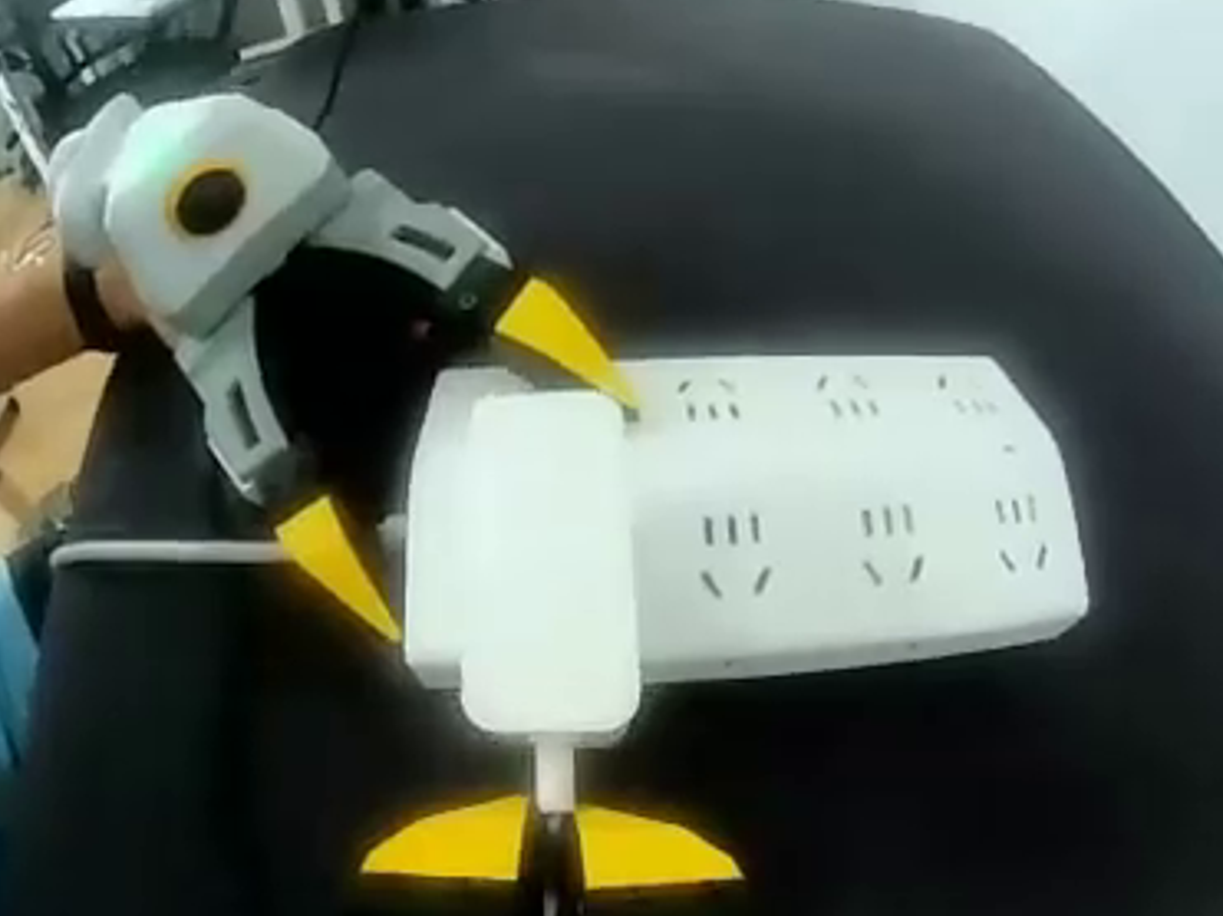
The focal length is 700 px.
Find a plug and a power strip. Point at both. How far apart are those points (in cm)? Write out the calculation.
Plug: pixel (525, 555), depth ≈ 11.2 cm
Power strip: pixel (845, 515), depth ≈ 17.9 cm
Offset across the image ≈ 8.4 cm
Depth offset = 17.9 - 11.2 = 6.7 cm
Total distance = sqrt(offset across the image^2 + depth offset^2) = sqrt(8.4^2 + 6.7^2) = 10.7 cm
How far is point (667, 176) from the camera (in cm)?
32.5
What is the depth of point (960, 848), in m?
0.155
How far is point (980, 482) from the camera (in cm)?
17.9
